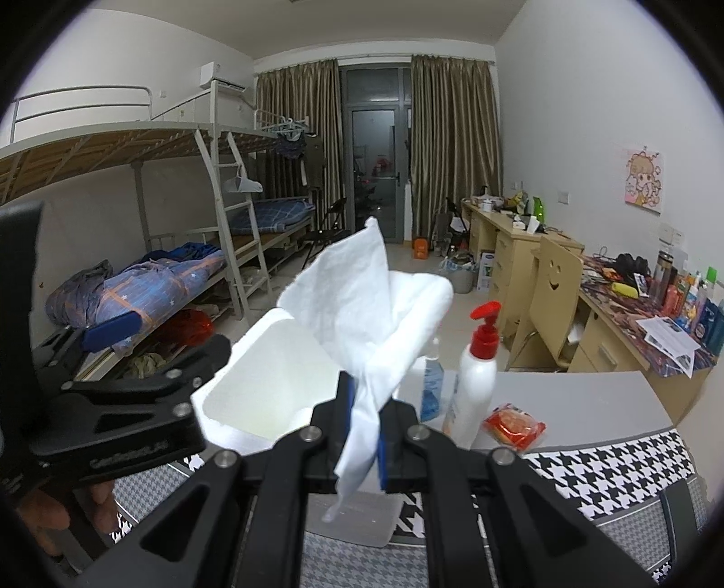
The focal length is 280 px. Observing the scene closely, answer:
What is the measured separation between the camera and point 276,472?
62mm

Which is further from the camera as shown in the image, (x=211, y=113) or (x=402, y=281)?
(x=211, y=113)

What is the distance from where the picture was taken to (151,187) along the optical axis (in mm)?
1816

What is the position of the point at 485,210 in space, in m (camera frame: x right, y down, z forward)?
(1.142, -0.909, 2.299)

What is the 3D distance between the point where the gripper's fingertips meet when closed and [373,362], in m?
0.03

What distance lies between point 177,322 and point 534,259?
84.94 inches

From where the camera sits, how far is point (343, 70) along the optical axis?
9.017ft

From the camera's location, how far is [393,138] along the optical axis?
3.21 m

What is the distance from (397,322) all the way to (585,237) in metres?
1.97

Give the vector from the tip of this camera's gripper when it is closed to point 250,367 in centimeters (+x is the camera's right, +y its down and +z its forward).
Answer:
(-10.6, 1.9, 11.1)

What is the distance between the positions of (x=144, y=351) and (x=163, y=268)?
60.5cm

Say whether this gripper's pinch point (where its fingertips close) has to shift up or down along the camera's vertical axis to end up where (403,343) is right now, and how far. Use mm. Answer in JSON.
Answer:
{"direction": "up", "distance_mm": 23}

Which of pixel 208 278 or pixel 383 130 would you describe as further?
pixel 383 130

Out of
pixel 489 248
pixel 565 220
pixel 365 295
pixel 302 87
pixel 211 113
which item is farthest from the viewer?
pixel 302 87

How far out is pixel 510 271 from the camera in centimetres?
156.6

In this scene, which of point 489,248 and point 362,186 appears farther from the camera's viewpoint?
point 362,186

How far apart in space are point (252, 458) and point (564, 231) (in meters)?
2.29

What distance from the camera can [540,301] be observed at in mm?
1059

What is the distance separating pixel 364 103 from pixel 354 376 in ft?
13.26

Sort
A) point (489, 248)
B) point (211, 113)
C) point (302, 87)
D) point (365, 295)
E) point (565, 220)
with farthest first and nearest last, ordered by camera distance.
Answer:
point (302, 87), point (489, 248), point (565, 220), point (211, 113), point (365, 295)

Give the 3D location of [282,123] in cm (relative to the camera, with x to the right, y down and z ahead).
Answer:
(-84.6, -194.5, 237.0)

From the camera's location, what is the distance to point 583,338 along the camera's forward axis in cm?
74.6

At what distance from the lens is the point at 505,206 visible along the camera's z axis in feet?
7.88

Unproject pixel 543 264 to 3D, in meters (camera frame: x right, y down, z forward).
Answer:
(0.796, -0.193, 1.029)

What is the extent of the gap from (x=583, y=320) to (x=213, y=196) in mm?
3501

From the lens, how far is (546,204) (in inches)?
74.84

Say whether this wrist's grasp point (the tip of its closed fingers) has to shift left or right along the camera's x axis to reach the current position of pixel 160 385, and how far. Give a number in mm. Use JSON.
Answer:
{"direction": "left", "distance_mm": 84}
